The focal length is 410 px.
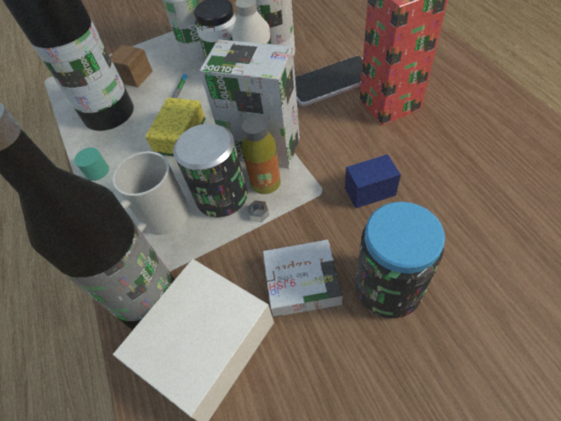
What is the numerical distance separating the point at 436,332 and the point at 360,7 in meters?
0.655

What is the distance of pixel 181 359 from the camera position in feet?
1.325

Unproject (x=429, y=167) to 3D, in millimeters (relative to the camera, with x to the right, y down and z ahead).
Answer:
(211, -60, 579)

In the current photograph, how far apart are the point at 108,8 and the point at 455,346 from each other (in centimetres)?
94.4

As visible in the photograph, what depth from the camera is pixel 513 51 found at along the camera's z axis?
198.1cm

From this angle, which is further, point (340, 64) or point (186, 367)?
point (340, 64)

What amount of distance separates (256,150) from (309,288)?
0.180 metres

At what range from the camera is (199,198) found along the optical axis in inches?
20.86

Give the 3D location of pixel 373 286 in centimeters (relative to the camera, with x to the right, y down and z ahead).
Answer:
(9.4, 7.6, 41.2)

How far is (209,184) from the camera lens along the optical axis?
499 millimetres

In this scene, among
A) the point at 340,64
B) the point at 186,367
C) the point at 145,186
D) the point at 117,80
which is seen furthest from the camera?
the point at 340,64

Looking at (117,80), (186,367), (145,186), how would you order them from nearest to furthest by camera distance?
(186,367) < (145,186) < (117,80)

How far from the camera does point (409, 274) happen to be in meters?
0.373

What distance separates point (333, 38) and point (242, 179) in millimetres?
395

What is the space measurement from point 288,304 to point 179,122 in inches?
13.03

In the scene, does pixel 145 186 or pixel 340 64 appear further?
pixel 340 64

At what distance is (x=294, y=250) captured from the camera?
19.45 inches

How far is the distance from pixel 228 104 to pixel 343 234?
0.729 ft

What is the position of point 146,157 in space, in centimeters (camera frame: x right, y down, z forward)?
(-17.1, -6.8, 52.7)

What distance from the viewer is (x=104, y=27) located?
0.867m

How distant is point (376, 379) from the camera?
0.430 m

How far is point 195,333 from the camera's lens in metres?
0.417
